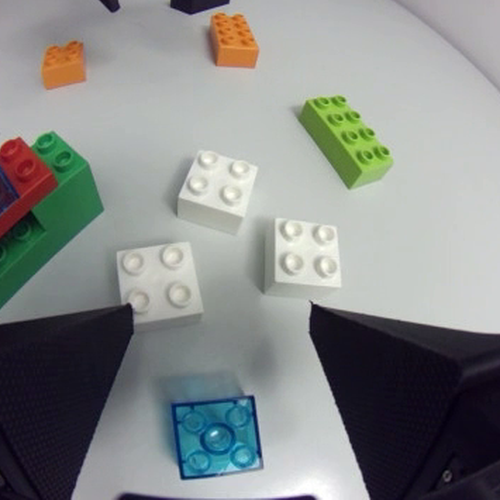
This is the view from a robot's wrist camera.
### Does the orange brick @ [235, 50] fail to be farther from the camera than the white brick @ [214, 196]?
no

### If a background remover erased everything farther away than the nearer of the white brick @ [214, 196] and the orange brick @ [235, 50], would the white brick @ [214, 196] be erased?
no

